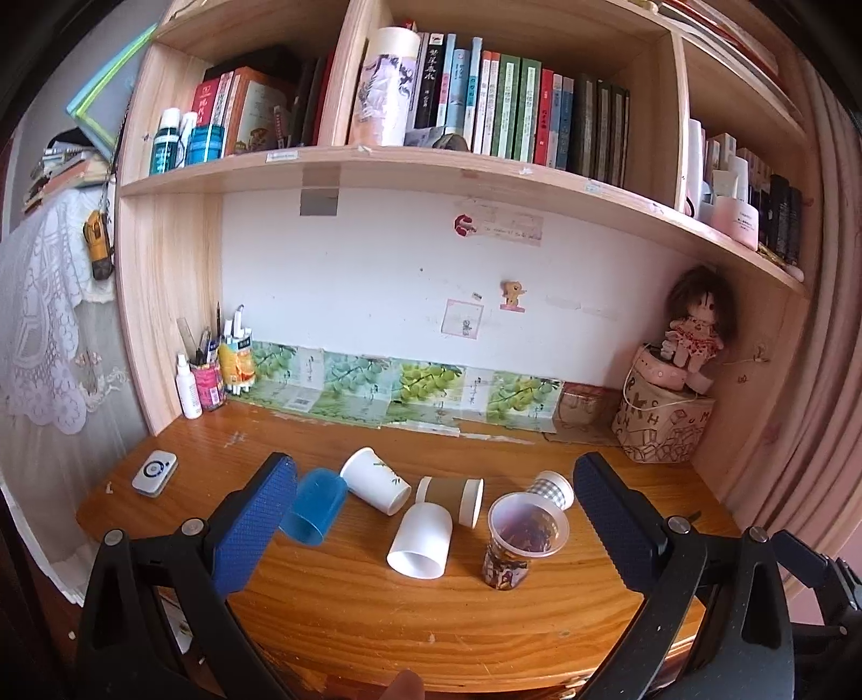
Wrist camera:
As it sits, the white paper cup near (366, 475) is 6.9 centimetres tall.
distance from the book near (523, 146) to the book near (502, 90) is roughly 9.4 centimetres
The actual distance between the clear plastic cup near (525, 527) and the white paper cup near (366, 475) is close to 22.0 centimetres.
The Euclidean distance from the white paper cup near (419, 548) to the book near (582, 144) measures 56.7 centimetres.
